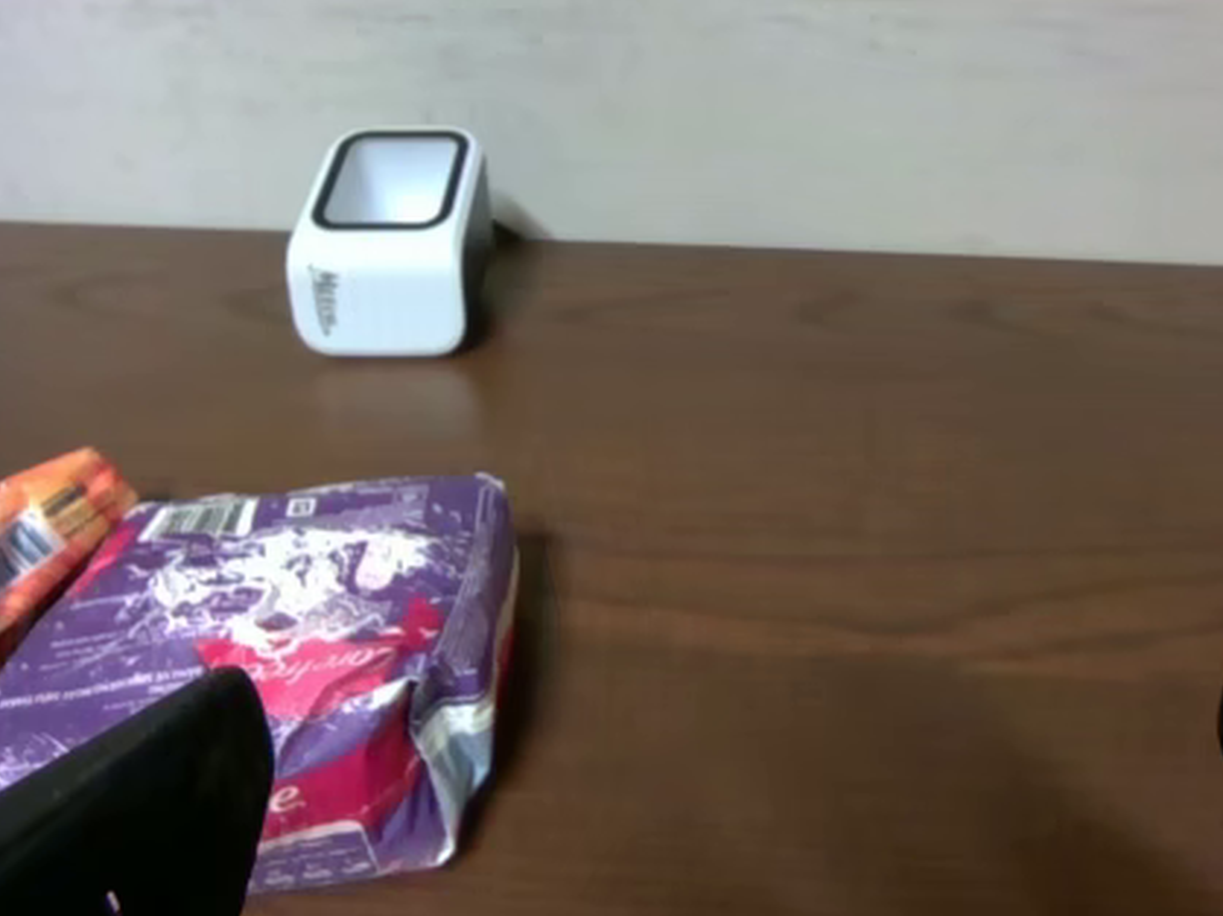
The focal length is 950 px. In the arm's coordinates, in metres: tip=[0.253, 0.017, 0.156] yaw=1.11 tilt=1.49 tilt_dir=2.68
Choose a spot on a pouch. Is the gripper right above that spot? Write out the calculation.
Pouch: pixel (267, 640)
Going straight down, the gripper lands: below the picture
Offset right in the picture ≈ -0.114 m
Offset up in the picture ≈ 0.109 m
Picture right, in the arm's axes = (cos(yaw), sin(yaw)) = (cos(1.11), sin(1.11)) = (0.445, 0.896)
Picture up, in the arm's axes = (-sin(yaw), cos(yaw)) = (-0.896, 0.445)
Move = offset right × picture right + offset up × picture up = -0.114 × (0.445, 0.896) + 0.109 × (-0.896, 0.445) = (-0.148, -0.054) m
New position = tip + move = (0.253, 0.017) + (-0.148, -0.054) = (0.105, -0.037) m
Distance to move = √((-0.148)² + (-0.054)²) = 0.158 m
Lined up (within 0.02 m)? 0.158 ≥ 0.02, so no
